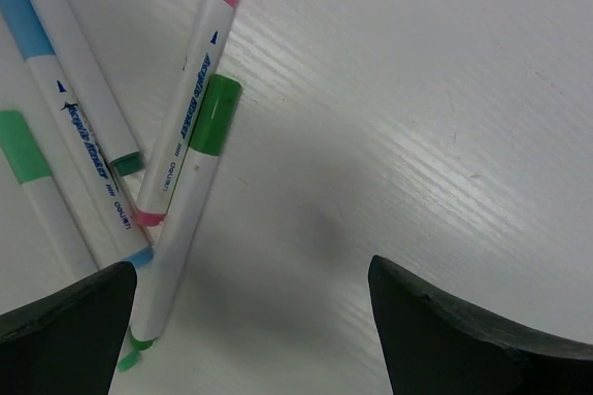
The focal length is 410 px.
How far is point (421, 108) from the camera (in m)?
0.161
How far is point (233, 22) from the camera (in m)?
0.157
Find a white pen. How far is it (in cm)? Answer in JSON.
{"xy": [213, 20], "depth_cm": 15.4}
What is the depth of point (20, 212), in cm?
17.8
